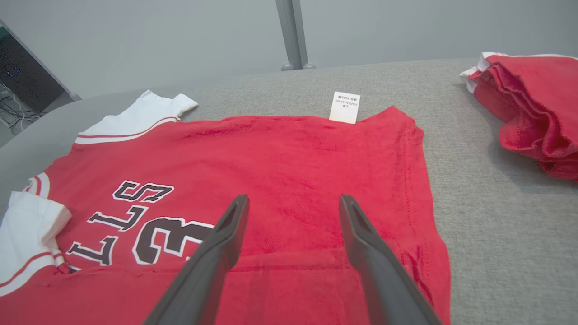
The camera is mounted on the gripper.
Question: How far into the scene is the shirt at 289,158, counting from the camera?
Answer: Approx. 0.207 meters

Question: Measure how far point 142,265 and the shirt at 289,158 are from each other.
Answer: Approx. 0.145 meters

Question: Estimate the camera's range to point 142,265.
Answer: Approx. 0.167 meters

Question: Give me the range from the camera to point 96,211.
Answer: Approx. 0.212 meters

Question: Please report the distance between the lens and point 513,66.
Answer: Approx. 0.173 meters

